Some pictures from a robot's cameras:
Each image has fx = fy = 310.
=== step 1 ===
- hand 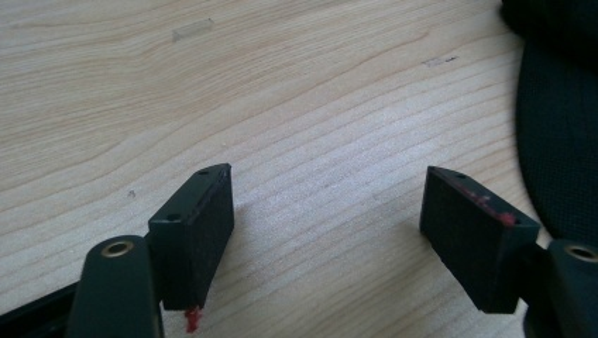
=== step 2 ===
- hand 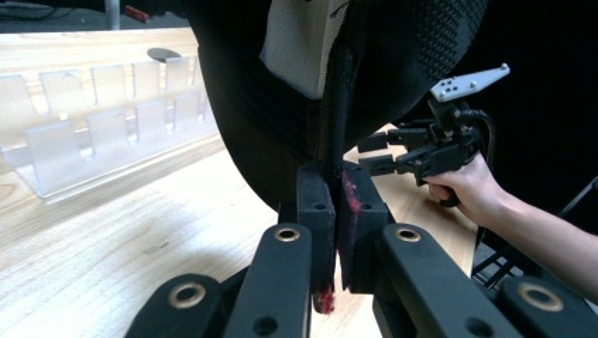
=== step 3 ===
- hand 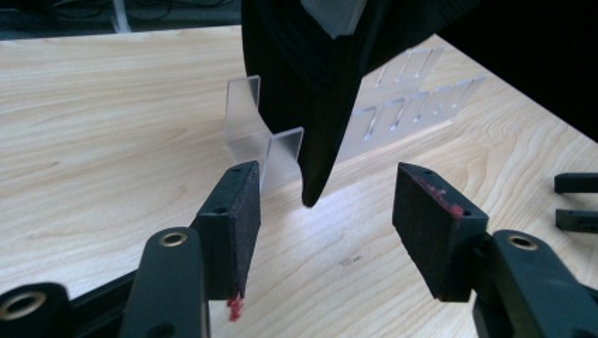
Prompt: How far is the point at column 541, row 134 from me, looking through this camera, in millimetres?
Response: 431 millimeters

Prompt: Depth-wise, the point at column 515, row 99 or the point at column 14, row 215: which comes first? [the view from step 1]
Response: The point at column 14, row 215

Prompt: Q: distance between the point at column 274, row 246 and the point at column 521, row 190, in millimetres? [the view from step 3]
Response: 290 millimeters

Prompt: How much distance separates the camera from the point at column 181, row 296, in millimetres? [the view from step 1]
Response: 67 millimeters

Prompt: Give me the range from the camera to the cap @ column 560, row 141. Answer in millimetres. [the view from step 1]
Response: 123 millimeters

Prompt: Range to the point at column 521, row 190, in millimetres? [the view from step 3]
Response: 339 millimeters

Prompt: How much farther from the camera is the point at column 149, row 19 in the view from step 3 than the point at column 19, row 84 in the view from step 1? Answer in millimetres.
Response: 1440 millimeters

